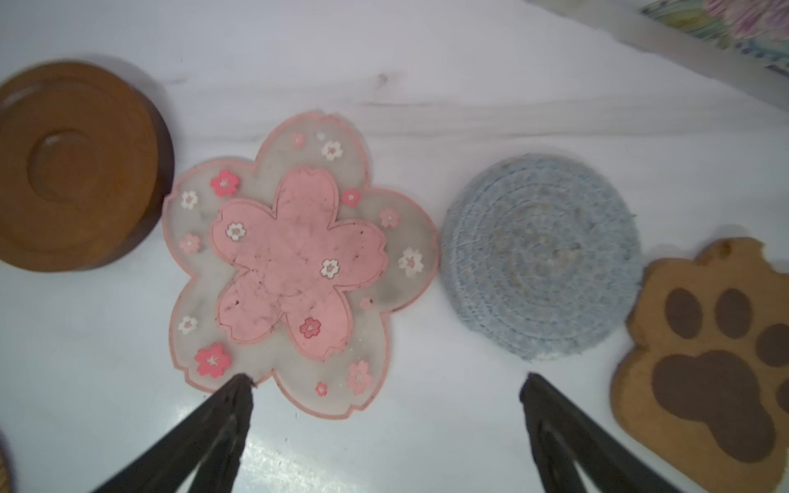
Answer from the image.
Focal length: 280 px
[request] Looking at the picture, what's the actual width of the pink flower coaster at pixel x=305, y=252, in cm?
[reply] Somewhere near 15 centimeters.
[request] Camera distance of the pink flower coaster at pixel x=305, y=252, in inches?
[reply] About 6 inches.
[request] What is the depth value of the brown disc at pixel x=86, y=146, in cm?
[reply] 15 centimeters, roughly.
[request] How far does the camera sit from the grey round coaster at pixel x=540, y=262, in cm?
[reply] Looks like 15 centimeters.
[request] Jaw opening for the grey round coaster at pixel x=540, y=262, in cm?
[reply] About 11 centimeters across.
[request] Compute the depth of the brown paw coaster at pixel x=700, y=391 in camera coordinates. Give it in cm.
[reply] 14 centimeters, roughly.
